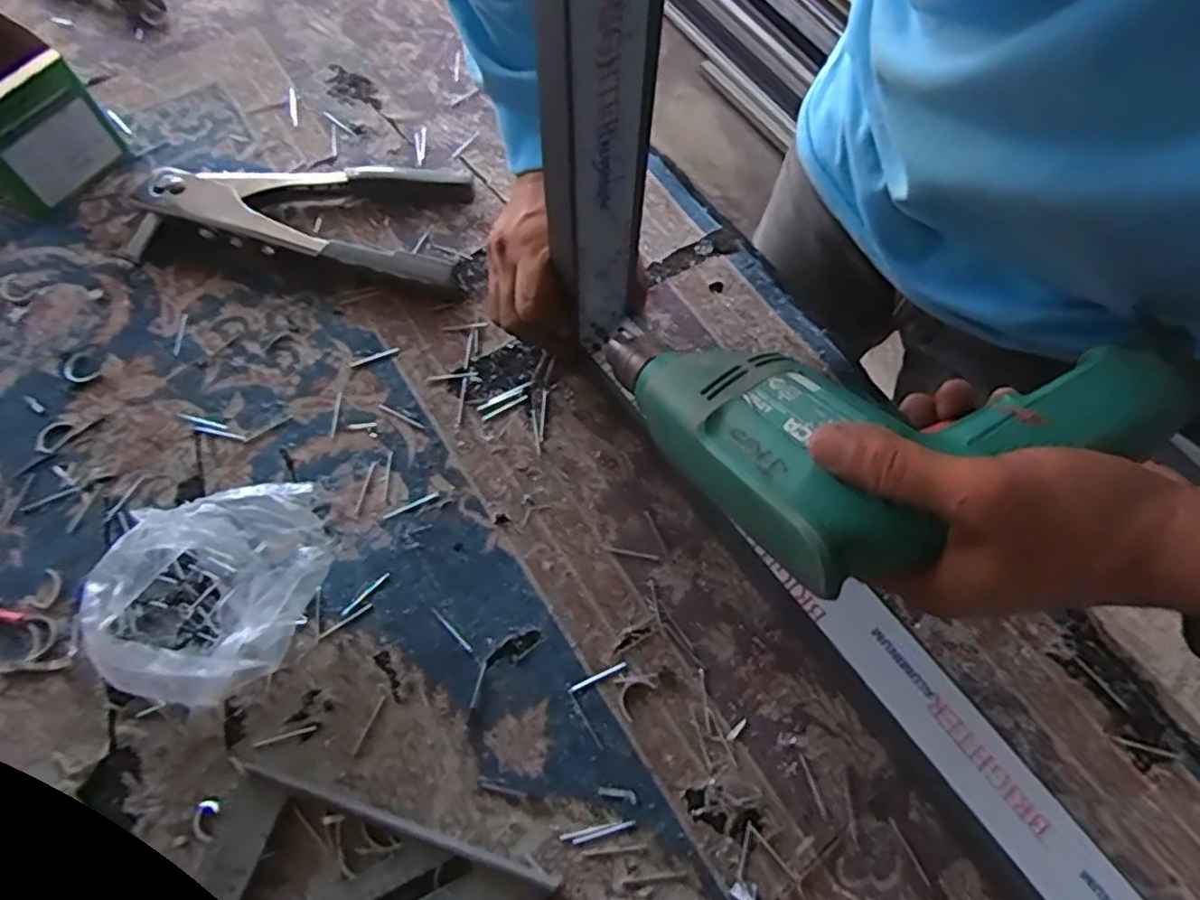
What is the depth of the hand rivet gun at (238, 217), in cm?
51.8
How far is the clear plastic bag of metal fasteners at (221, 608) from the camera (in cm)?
38.4
